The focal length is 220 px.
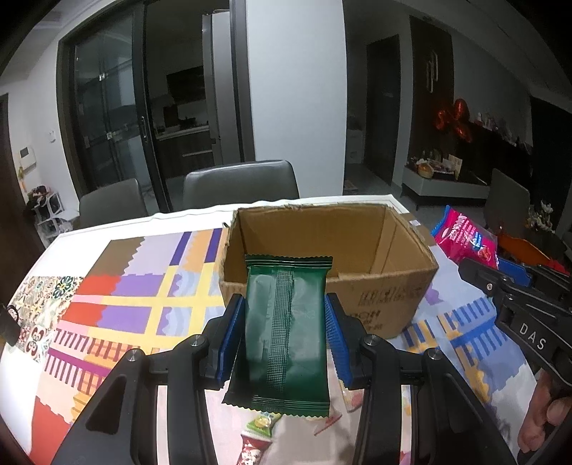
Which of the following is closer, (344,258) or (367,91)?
(344,258)

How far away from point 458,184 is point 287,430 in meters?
2.85

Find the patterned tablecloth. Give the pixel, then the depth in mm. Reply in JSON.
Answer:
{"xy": [143, 286], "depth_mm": 399}

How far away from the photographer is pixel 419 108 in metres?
1.77

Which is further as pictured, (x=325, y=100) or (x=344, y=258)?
(x=325, y=100)

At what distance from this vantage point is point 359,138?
124.16 inches

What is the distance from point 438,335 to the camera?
0.908 feet

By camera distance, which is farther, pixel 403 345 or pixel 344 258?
pixel 344 258

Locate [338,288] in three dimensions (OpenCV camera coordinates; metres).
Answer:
(0.052, 0.042, 0.200)

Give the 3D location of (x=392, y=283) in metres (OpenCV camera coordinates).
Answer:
(0.110, 0.041, 0.201)

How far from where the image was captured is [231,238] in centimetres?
26.3

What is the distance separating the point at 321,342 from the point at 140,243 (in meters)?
0.61

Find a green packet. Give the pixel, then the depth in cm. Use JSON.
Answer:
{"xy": [284, 329], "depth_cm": 10.7}

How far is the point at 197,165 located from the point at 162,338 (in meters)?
3.37

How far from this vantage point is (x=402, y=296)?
0.22 metres

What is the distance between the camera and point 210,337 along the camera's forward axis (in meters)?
0.08

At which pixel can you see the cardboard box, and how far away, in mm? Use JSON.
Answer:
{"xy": [386, 293], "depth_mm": 210}

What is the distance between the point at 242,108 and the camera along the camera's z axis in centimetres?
113.7

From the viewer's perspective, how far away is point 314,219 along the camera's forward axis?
32.4cm

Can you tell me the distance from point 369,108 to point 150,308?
3727 mm
